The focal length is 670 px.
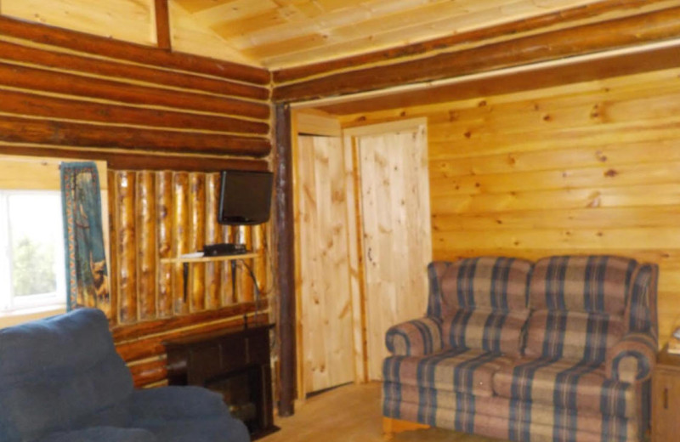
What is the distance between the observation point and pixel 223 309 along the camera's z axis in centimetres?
450

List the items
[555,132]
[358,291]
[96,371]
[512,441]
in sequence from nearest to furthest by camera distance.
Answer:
1. [96,371]
2. [512,441]
3. [555,132]
4. [358,291]

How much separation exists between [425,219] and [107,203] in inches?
95.3

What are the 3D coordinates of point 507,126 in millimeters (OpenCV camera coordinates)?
(1178, -668, 4707)

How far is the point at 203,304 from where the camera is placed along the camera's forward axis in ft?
14.2

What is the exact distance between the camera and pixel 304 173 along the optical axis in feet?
17.2

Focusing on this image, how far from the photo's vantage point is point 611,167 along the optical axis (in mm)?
4293

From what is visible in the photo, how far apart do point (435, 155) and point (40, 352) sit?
315 cm

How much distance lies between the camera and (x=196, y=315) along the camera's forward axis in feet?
14.2

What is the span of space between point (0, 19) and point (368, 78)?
2106mm

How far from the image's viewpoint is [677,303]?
4102 mm

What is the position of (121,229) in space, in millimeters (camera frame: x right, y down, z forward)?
(-1274, 52, 3900)

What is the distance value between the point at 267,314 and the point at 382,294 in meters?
1.13

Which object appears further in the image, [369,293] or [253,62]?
[369,293]

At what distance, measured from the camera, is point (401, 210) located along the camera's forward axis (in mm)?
5363

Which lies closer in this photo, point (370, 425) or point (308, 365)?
point (370, 425)

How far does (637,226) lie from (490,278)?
37.9 inches

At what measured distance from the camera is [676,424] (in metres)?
3.38

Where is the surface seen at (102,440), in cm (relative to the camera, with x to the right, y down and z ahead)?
(-94, 87, 263)

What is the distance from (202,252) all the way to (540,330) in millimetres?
2139

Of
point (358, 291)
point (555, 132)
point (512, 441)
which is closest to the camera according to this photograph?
point (512, 441)

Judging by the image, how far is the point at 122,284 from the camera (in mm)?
3910
